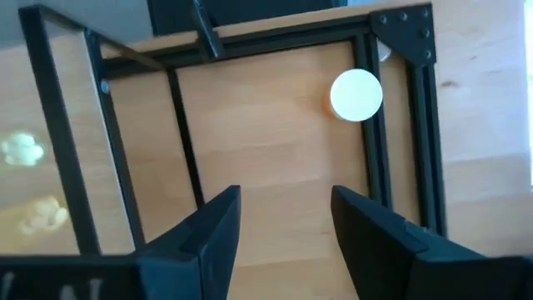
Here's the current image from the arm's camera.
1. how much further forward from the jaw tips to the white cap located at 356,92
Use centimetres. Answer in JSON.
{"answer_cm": 13.9}
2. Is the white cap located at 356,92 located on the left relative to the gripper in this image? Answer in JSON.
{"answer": false}
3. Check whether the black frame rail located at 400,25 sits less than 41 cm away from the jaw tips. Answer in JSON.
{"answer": true}
